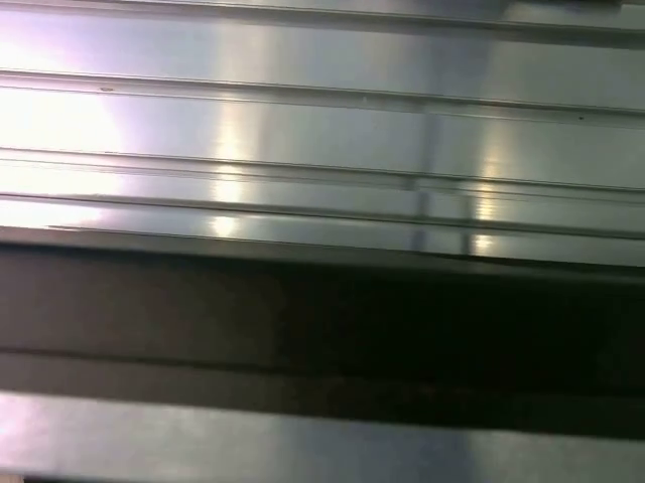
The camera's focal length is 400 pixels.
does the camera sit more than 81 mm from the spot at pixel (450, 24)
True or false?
True
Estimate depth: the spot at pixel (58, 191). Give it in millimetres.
Its depth is about 219 mm.
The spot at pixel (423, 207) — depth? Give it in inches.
9 in from the camera.
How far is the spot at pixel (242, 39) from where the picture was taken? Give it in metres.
It's 0.20 m away.
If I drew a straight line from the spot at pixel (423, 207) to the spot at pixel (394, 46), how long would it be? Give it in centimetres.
8 cm or so.
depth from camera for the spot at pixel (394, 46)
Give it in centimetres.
Close to 20 cm.
